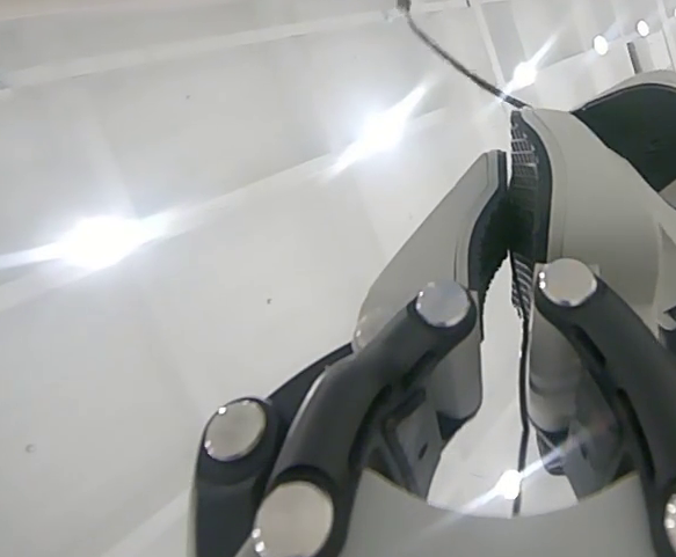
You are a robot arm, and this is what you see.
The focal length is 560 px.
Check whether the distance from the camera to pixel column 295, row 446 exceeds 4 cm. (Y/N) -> Y
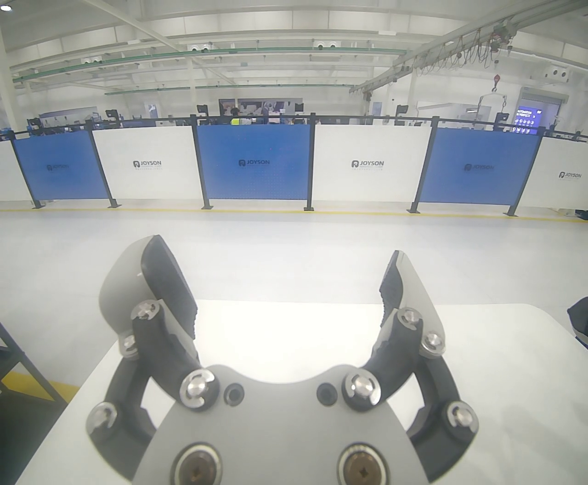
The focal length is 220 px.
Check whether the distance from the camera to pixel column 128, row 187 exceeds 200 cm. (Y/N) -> Y
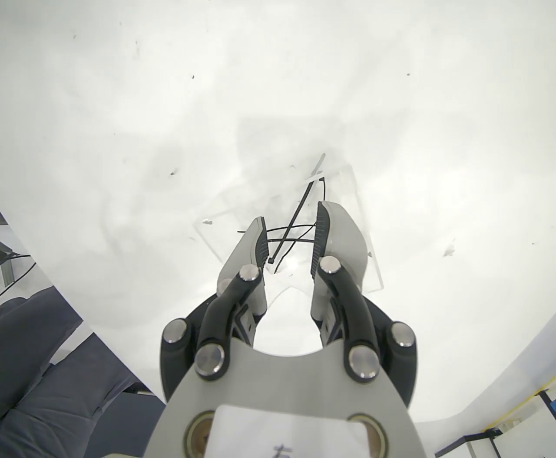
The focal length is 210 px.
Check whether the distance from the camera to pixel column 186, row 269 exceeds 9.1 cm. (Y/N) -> Y
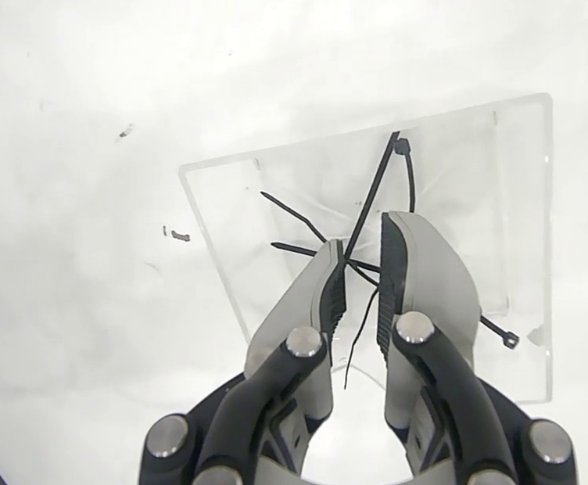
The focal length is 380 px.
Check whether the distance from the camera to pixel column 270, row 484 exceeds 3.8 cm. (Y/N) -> Y
